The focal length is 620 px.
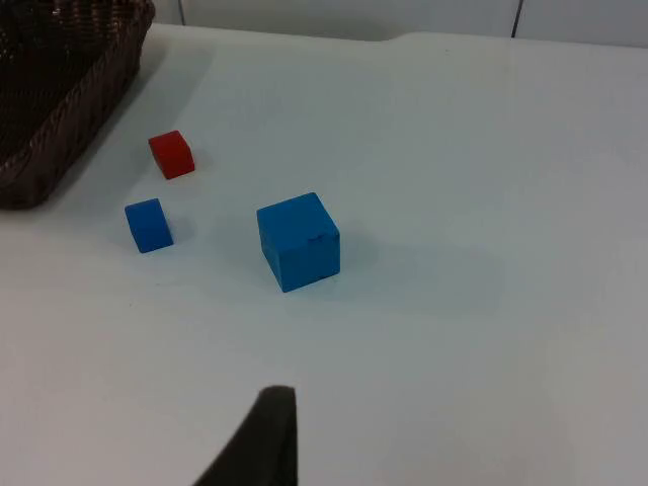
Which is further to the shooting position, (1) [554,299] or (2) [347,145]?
(2) [347,145]

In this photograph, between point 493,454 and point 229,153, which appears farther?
point 229,153

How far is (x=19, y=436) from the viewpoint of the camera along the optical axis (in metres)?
0.41

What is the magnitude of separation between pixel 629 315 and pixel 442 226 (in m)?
0.16

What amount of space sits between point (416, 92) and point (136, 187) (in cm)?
30.5

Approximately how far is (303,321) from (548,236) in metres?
0.22

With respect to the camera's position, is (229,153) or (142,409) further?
(229,153)

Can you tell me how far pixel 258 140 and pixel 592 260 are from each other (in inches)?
12.69

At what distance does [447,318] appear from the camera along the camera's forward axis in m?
0.47

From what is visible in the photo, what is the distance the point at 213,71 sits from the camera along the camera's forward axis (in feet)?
2.25

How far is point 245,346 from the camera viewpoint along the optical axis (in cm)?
45.2

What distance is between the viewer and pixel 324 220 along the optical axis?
0.47 meters

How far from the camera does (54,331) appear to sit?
463mm

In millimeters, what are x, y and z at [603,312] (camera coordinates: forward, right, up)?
(468, 211, -39)

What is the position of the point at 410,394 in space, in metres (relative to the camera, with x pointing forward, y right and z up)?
(0.425, 0.060, -0.092)

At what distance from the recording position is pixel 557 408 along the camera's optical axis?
416 mm

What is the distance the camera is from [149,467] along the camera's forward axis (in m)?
0.40
